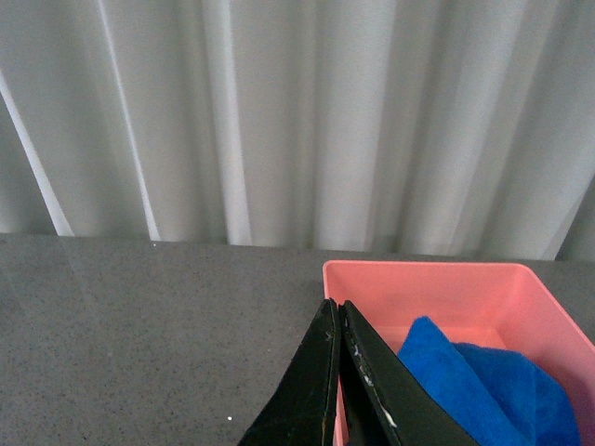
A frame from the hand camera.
Prompt: Which is nearer in depth, the bright blue microfibre towel at (x=483, y=389) or point (x=322, y=389)?
Response: Point (x=322, y=389)

Prompt: Next, the distance between point (x=24, y=85) and the bright blue microfibre towel at (x=483, y=389). A rough figure will do.
Response: 26 inches

Prompt: Quick sanity check: point (x=24, y=85) more than 36 inches out from the camera? True or false?
Response: False

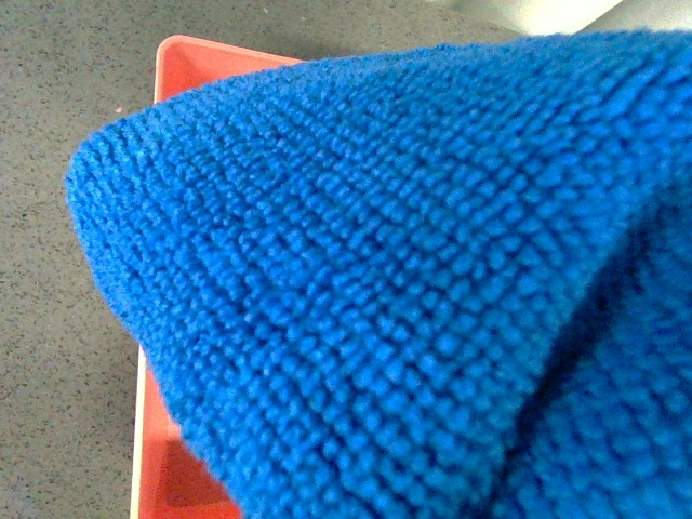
Prompt: Which is nearer in depth, the towel at (x=411, y=291) or point (x=120, y=334)?
Response: The towel at (x=411, y=291)

Prompt: Next, the distance between point (x=120, y=334) and point (x=253, y=468). A rough figure will do.
Response: 12 inches

Prompt: Quick sanity check: point (x=127, y=83) more than 7 inches out from the camera? True or false?
Response: True

